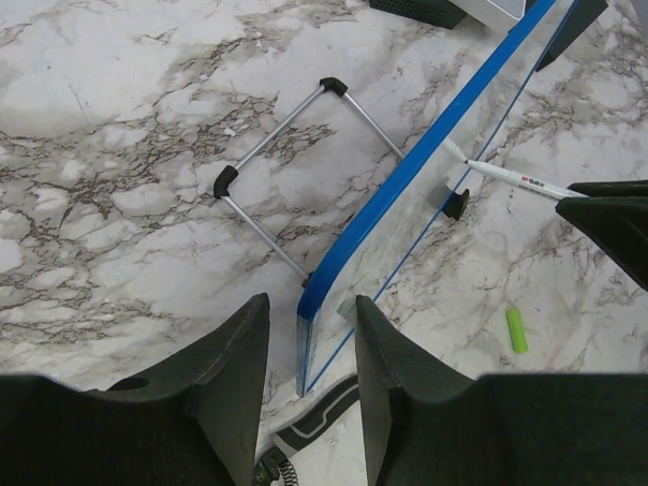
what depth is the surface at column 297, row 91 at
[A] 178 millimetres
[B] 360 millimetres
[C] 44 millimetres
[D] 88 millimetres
[B]
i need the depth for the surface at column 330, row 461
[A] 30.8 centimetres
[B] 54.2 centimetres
[A]
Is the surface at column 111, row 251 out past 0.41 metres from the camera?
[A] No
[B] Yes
[A]
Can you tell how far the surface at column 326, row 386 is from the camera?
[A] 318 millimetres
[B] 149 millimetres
[A]
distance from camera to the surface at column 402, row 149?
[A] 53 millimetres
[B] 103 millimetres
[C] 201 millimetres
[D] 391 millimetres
[D]
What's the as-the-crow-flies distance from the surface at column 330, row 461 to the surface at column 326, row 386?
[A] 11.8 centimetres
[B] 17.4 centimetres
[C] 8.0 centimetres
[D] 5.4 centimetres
[D]
